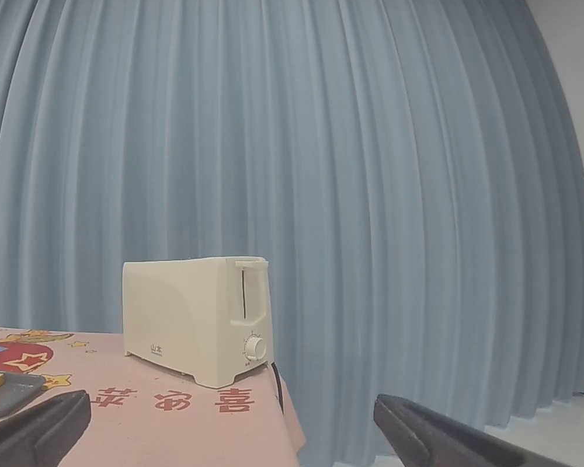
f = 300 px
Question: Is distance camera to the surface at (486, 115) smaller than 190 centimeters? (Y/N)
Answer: Y

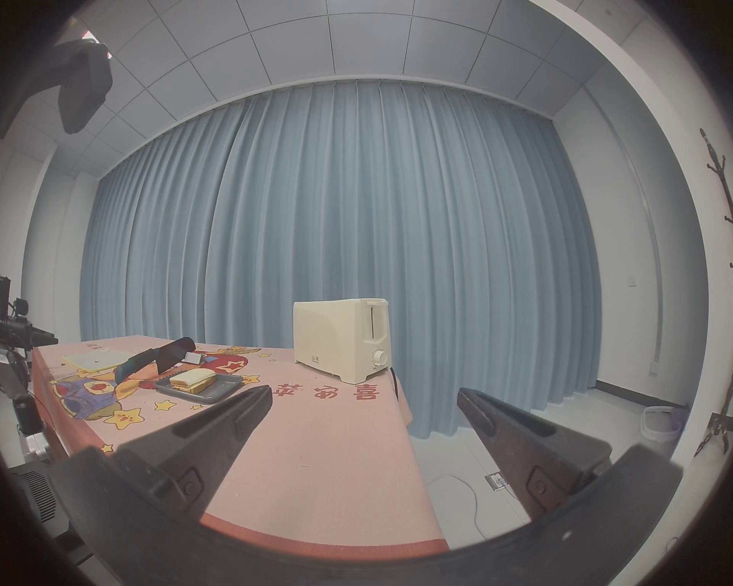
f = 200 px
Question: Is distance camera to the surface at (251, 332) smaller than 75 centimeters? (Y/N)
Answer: N

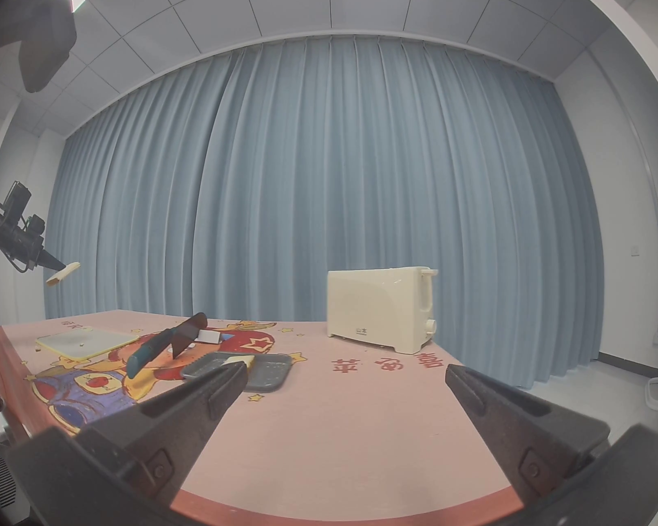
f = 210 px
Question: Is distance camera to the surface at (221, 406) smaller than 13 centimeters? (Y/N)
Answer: Y

